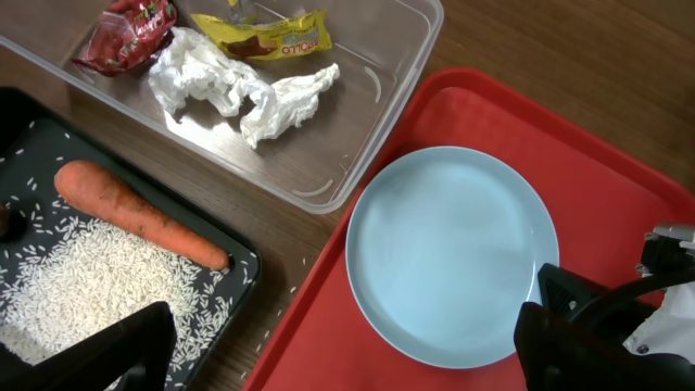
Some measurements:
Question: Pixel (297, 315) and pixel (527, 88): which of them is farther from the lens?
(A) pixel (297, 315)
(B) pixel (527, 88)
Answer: (B) pixel (527, 88)

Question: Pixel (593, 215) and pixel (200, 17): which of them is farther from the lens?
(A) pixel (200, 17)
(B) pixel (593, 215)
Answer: (B) pixel (593, 215)

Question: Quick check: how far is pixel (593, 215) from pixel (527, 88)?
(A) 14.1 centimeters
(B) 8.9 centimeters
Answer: (A) 14.1 centimeters

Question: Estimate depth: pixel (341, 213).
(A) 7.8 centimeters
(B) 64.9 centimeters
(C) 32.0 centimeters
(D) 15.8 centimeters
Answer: (C) 32.0 centimeters

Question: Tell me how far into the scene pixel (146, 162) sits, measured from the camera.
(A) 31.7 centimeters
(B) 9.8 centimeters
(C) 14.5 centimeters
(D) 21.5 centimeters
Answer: (A) 31.7 centimeters

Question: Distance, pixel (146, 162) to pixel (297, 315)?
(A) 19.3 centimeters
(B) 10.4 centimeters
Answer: (A) 19.3 centimeters

